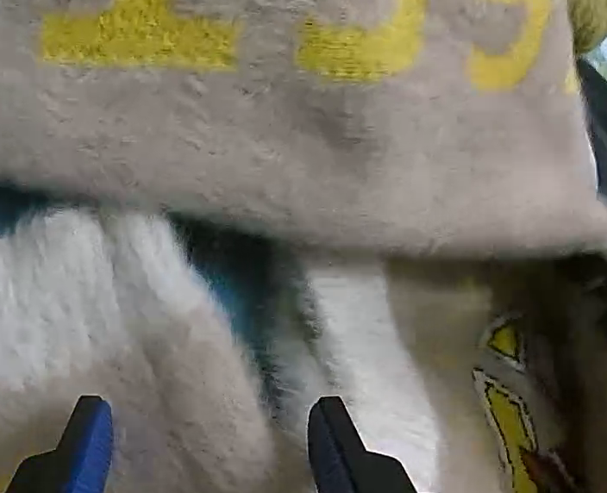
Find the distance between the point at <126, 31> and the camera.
13 cm
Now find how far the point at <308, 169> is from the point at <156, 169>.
4 cm
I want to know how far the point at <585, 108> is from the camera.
34 cm
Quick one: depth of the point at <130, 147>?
14 cm
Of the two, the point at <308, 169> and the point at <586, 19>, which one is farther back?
The point at <586, 19>
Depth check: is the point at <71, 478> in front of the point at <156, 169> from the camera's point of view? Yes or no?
Yes
